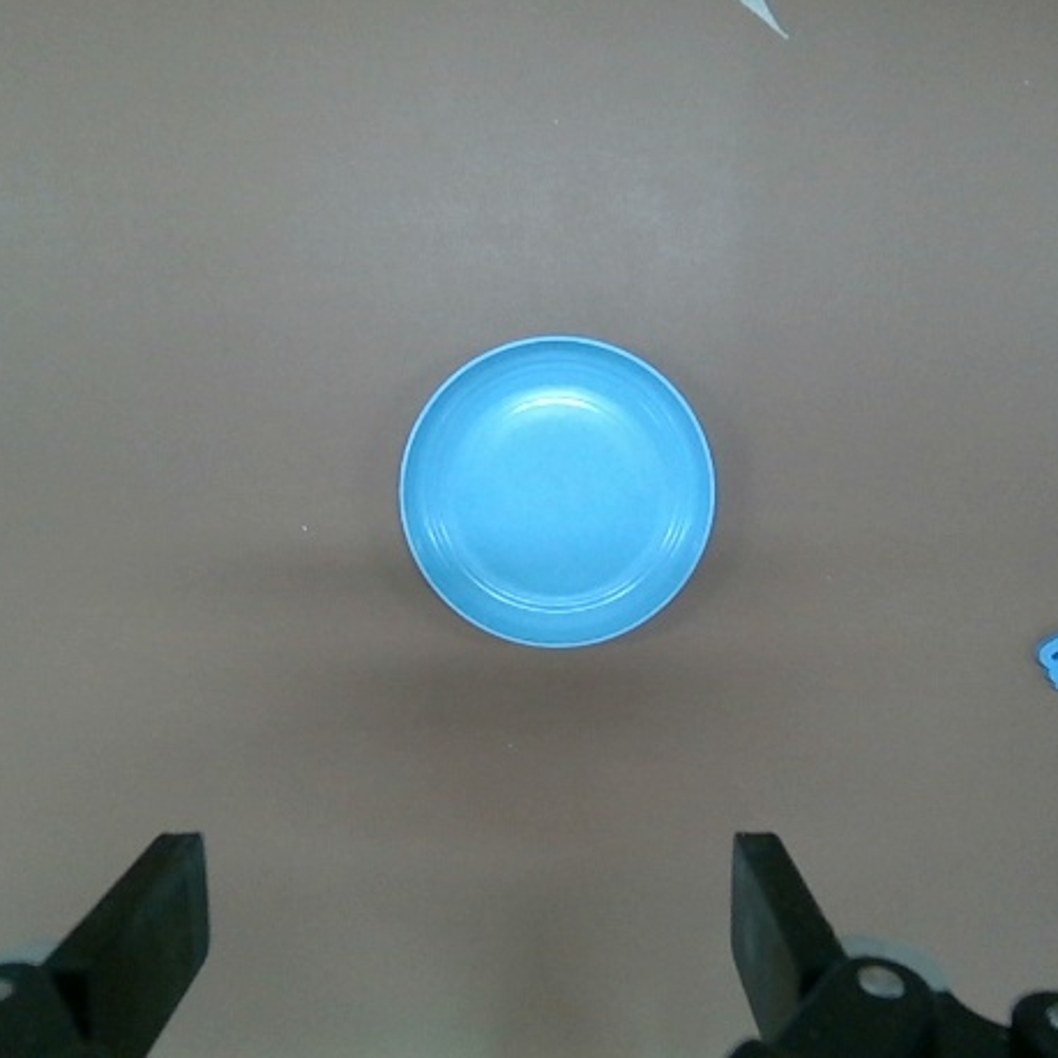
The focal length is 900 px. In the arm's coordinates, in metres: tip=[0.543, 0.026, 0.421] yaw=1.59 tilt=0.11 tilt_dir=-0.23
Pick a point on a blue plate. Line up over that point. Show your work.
Blue plate: pixel (558, 492)
Going straight down, the gripper lands at: (529, 485)
Offset right in the image: about 0.019 m
Offset up in the image: about -0.004 m
Image right, in the arm's axes = (cos(yaw), sin(yaw)) = (cos(1.59), sin(1.59)) = (-0.019, 1.000)
Image up, in the arm's axes = (-sin(yaw), cos(yaw)) = (-1.000, -0.019)
Move = offset right * image right + offset up * image up = 0.019 * (-0.019, 1.000) + (-0.004) * (-1.000, -0.019) = (0.004, 0.019) m
New position = tip + move = (0.543, 0.026) + (0.004, 0.019) = (0.547, 0.045) m
Length of the move = sqrt(0.004^2 + 0.019^2) = 0.019 m
Lined up already (within 0.02 m)? 0.019 < 0.02, so yes
